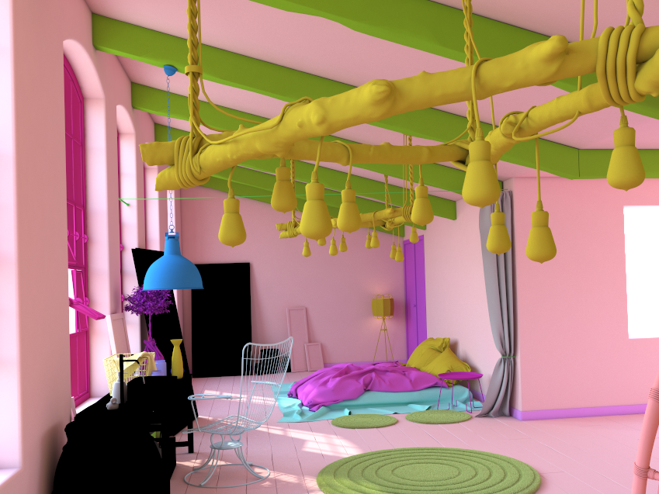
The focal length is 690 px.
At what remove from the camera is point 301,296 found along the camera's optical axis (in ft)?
45.7

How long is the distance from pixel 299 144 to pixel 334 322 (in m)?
11.4

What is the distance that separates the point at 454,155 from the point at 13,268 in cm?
257

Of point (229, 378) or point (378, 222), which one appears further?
point (229, 378)

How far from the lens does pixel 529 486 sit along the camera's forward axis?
535 centimetres

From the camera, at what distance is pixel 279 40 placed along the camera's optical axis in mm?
5719

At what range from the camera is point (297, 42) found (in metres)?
5.65

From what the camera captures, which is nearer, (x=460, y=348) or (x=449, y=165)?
(x=449, y=165)

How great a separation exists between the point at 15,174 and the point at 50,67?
1121mm

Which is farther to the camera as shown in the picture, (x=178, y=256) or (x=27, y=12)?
(x=178, y=256)

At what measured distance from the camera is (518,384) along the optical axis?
8.22 metres

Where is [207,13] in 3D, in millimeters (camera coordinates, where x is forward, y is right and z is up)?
(5516, -956, 1834)

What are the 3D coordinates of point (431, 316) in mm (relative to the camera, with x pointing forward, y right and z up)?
(12109, 1816, -1224)

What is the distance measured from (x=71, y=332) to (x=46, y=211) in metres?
2.24

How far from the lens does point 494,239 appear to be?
9.26ft

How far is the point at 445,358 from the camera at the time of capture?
9.97m

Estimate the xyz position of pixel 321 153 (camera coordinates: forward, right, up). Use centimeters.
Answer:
(276, -3, 37)

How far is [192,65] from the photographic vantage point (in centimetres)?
264

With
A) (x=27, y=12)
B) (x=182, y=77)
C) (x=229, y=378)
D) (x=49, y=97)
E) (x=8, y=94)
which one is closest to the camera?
(x=8, y=94)

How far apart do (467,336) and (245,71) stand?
18.3ft

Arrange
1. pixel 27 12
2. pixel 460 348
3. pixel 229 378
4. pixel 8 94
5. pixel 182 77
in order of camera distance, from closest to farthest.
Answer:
pixel 8 94
pixel 27 12
pixel 182 77
pixel 460 348
pixel 229 378

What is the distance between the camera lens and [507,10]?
4274mm

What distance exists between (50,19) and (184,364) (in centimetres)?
520
